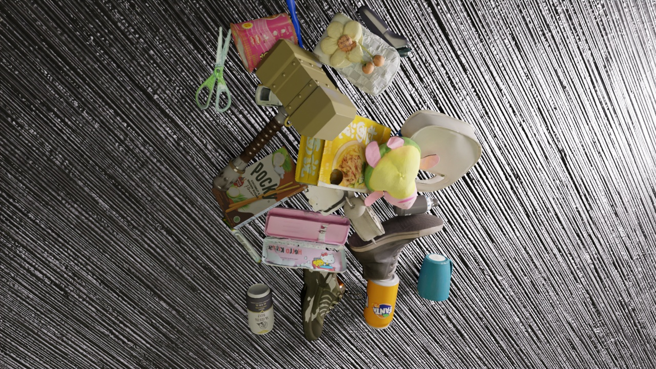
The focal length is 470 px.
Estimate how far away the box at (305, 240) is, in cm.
110.5
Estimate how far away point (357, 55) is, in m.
0.890
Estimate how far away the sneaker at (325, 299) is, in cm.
116.8
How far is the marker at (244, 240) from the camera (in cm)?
110.6
